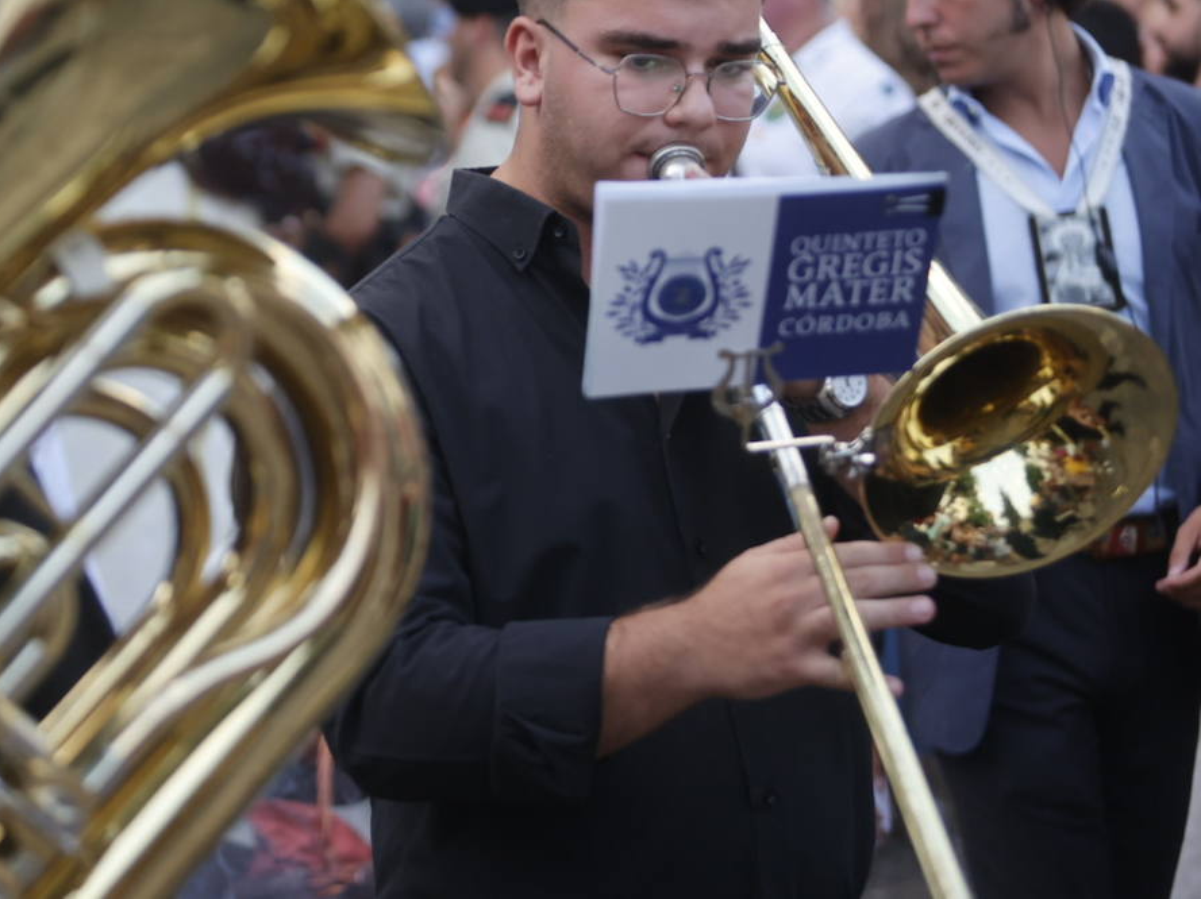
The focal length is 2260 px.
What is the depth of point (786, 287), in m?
2.055
